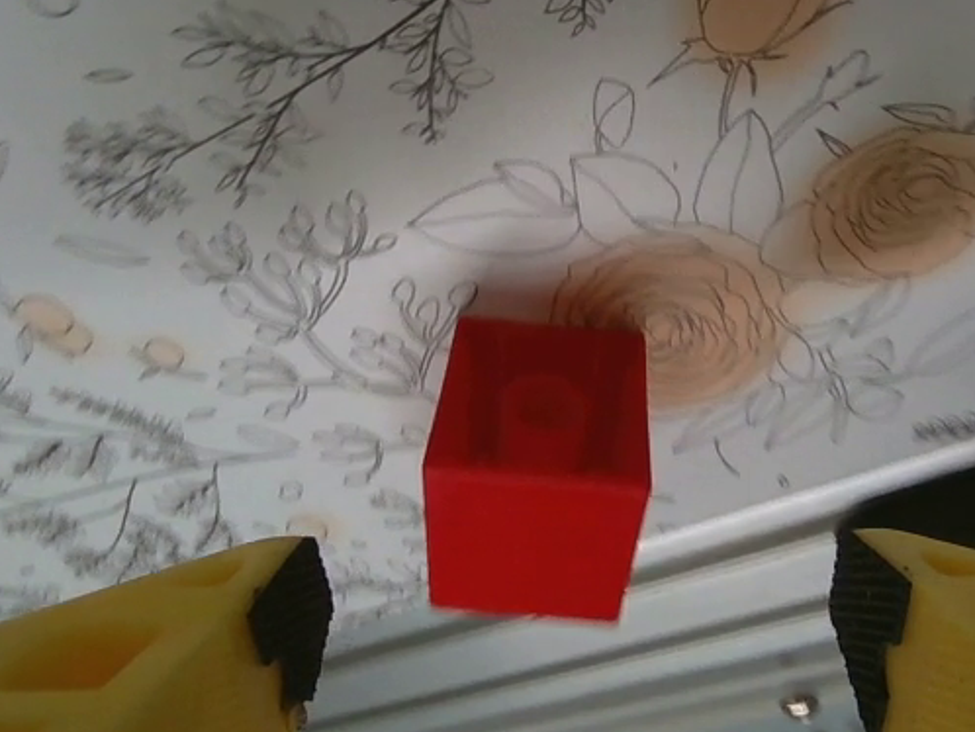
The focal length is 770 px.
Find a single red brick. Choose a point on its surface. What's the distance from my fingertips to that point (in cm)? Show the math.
Where the fingertips would meet: pixel (583, 566), depth ≈ 9.3 cm
Single red brick: pixel (539, 466), depth ≈ 10.7 cm
Ahead = object depth - fingertip depth = 10.7 - 9.3 = 1.4 cm
Right of the fingertips ≈ -0.6 cm
Down from the fingertips ≈ -0.9 cm
Total distance = √(ahead² + right² + down²) = √(1.4² + (-0.6)² + (-0.9)²) = 1.8 cm
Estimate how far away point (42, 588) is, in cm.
18.9
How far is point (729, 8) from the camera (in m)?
0.095
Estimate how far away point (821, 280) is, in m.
0.120
